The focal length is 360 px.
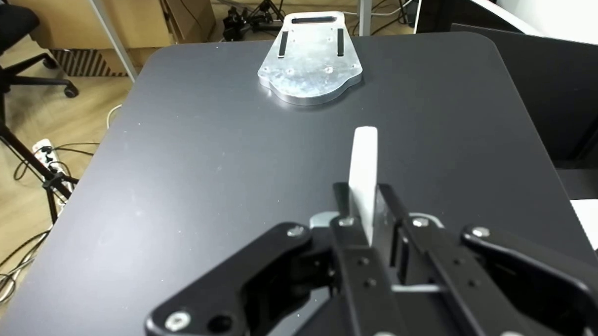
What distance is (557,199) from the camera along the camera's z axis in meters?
0.48

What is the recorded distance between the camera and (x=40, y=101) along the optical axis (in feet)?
6.73

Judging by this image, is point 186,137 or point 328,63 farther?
point 328,63

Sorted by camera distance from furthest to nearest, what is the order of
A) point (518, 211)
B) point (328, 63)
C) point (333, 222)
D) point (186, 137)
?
point (328, 63), point (186, 137), point (518, 211), point (333, 222)

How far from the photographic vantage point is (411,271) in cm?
12.2

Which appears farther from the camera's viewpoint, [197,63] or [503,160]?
[197,63]

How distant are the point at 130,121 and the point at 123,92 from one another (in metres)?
1.60

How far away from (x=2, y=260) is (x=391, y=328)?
181.8 centimetres

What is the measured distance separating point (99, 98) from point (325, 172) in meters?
1.93

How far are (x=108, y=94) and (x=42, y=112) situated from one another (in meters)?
0.35

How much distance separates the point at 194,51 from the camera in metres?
0.78

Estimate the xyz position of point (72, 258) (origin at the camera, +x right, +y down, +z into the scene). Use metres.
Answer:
(-0.302, 0.121, 0.484)

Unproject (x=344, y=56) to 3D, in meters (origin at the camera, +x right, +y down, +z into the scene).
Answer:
(0.086, -0.213, 0.685)

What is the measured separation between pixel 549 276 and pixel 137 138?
0.63 meters

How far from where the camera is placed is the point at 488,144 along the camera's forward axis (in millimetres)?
545

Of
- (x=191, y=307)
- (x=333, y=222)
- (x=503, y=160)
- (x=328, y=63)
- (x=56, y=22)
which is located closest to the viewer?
(x=191, y=307)

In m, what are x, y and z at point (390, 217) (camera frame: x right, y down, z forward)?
(0.036, 0.019, 0.142)

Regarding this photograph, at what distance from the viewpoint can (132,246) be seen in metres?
0.49

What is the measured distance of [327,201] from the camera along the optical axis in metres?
0.51

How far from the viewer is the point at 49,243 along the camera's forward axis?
0.50 metres

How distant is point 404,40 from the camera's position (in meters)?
0.74

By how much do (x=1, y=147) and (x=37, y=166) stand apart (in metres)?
1.10
